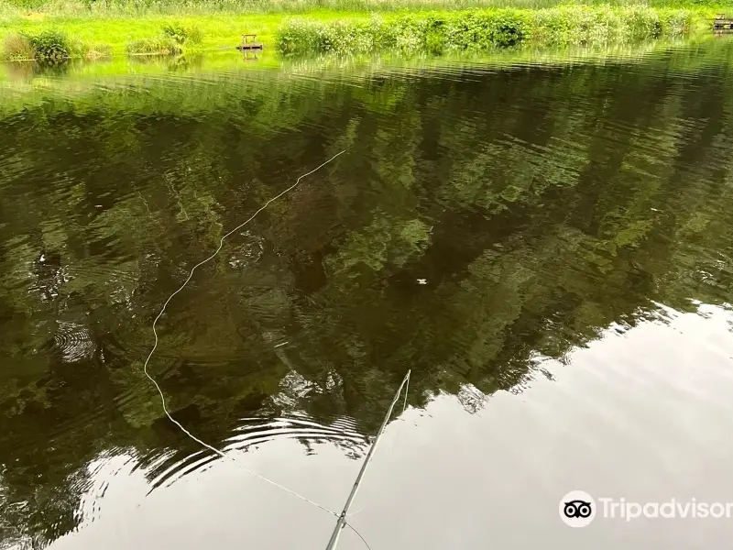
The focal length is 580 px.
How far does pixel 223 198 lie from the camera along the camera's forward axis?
12.5m

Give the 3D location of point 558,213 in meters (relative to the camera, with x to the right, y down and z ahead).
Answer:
(3.67, -1.18, 11.22)

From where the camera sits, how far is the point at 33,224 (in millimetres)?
11099

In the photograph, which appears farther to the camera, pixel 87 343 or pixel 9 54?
pixel 9 54

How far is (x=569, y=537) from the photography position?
492 centimetres

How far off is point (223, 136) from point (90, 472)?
1373 cm

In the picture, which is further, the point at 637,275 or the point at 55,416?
the point at 637,275

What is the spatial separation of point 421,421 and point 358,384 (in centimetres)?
87

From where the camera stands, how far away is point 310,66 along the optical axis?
33.6 meters

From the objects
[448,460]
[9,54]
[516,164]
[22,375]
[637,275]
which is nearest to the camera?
[448,460]

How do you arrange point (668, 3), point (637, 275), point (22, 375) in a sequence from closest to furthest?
point (22, 375) → point (637, 275) → point (668, 3)

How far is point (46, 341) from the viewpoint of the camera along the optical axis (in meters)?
7.34

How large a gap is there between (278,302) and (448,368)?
2.72 meters

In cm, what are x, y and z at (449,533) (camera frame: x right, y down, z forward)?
(70, 218, 492)

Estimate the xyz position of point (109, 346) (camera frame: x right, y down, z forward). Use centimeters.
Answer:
(-325, 90, 726)

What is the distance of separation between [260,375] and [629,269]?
586cm

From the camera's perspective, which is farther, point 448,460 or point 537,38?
point 537,38

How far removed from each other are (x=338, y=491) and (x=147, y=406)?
238 cm

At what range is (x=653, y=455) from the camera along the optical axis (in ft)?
18.5

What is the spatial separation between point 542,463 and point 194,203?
918 centimetres

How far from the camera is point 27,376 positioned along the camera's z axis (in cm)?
670

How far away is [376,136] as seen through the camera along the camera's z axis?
57.1 ft

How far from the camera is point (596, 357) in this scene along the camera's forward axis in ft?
23.0
